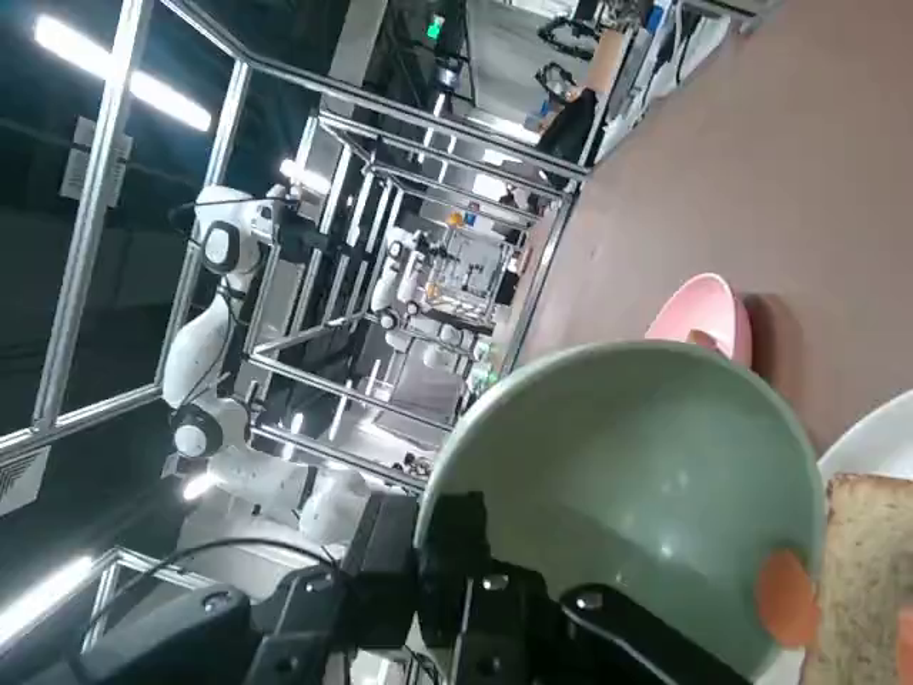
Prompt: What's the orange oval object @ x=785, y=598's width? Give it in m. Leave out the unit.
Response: 0.016

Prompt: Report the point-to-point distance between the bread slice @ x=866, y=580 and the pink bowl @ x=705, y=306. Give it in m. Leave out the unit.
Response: 0.275

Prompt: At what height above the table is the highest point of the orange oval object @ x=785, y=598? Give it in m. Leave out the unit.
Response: 0.082

